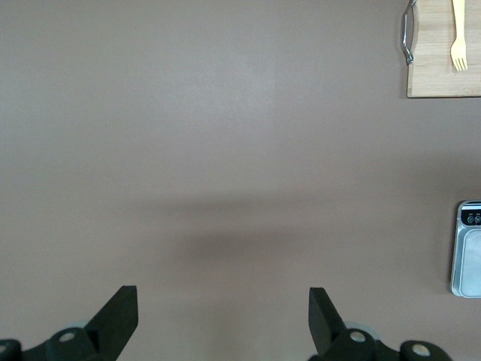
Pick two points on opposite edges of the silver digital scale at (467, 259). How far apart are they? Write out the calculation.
Real size ≈ 19.6 cm
Edges: (465, 201), (465, 297)
Size in pixels = 297 − 201 = 96 px
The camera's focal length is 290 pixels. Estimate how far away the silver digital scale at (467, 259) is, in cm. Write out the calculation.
Depth = focal length × real size ÷ size in pixels = 290 × 19.6 ÷ 96 = 59.2 cm
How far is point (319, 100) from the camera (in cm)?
54.7
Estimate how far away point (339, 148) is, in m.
0.563
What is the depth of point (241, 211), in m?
0.579
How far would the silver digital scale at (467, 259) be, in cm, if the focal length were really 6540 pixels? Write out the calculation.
Depth = focal length × real size ÷ size in pixels = 6540 × 19.6 ÷ 96 = 1335.3 cm
